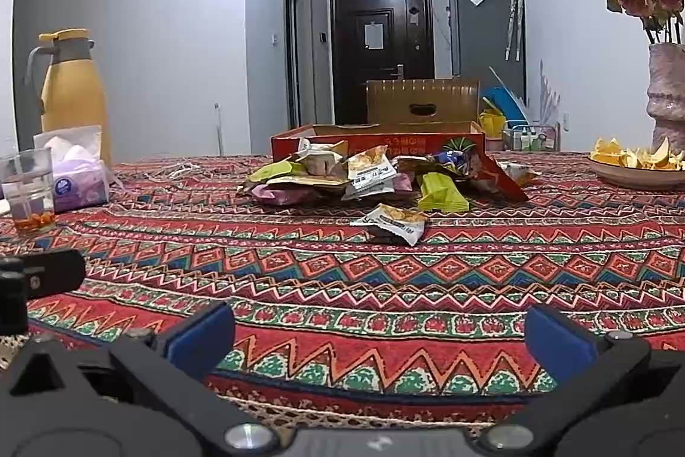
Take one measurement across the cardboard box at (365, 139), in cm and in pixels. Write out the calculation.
True size ≈ 32.2 cm
Endpoints: (271, 143), (484, 135)
Apparent size = √((484 - 271)² + (143 - 135)²) = 213 px
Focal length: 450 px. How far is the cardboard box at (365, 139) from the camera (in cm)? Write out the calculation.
Distance from the camera = focal length · true size / apparent size = 450 · 32.2 / 213 = 68.0 cm
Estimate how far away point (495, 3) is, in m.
3.01
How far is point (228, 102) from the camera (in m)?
3.00
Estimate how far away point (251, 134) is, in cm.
306.9
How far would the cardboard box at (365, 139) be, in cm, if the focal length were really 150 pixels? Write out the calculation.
Distance from the camera = focal length · true size / apparent size = 150 · 32.2 / 213 = 22.7 cm
